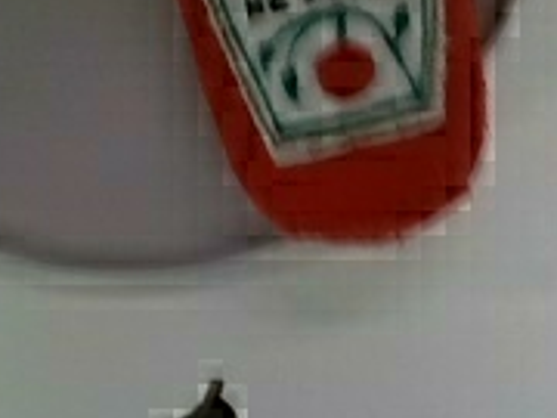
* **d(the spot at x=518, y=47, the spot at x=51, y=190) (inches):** 6.0
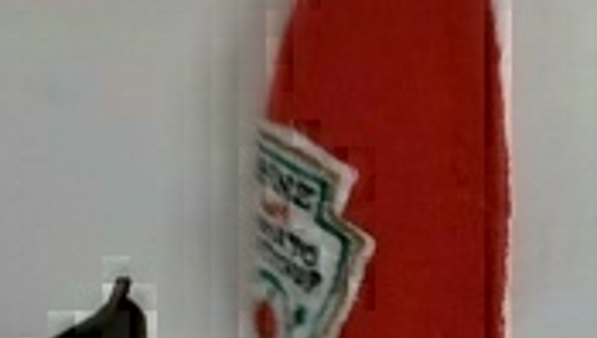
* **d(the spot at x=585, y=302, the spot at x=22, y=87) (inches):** 6.7
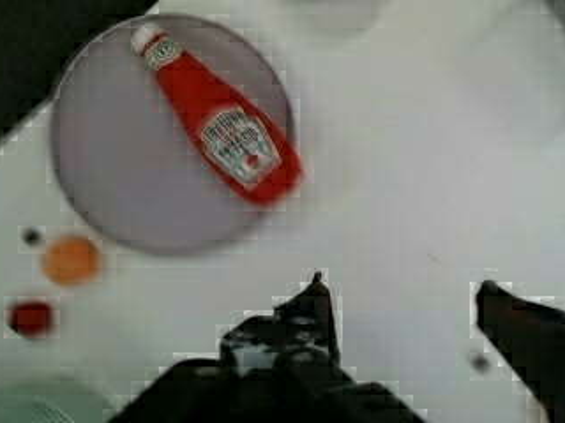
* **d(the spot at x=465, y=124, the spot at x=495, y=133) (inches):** 1.3
